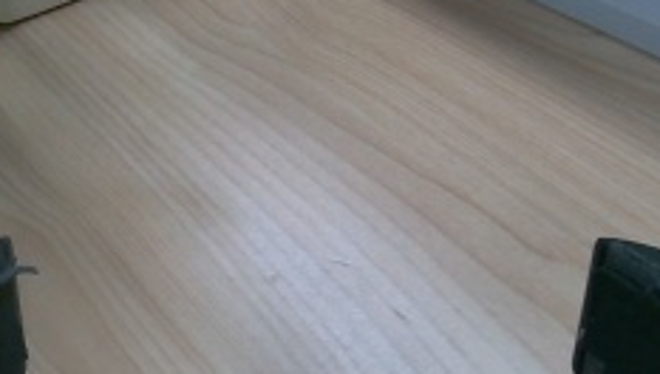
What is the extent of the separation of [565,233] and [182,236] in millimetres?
124

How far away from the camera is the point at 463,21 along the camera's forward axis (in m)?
0.26

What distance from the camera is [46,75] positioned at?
257 millimetres

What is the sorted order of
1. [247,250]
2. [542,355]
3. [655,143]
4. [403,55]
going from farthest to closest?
[403,55] > [655,143] > [247,250] > [542,355]

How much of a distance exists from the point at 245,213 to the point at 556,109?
0.386 ft

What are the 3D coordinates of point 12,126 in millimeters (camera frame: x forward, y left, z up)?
(241, 131, 25)

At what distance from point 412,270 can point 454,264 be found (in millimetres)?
13

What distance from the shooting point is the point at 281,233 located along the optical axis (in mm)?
208

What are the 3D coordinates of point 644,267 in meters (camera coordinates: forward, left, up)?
(0.083, -0.039, -0.010)

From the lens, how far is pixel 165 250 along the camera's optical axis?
8.06 inches

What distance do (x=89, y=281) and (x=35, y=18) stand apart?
149 millimetres

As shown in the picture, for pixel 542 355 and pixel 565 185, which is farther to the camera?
pixel 565 185

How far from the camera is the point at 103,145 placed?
23.3 centimetres

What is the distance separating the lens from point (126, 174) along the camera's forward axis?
0.23m

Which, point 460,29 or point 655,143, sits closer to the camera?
point 655,143

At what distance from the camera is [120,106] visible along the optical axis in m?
0.24

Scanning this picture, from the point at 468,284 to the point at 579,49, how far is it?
11.1 cm

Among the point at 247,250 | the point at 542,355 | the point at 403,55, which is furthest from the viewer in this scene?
the point at 403,55

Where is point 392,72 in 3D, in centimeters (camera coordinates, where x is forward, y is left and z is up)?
(24.8, -2.3, 4.4)

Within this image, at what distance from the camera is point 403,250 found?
20.3 cm

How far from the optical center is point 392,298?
0.19 m

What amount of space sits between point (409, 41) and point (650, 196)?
10.5cm
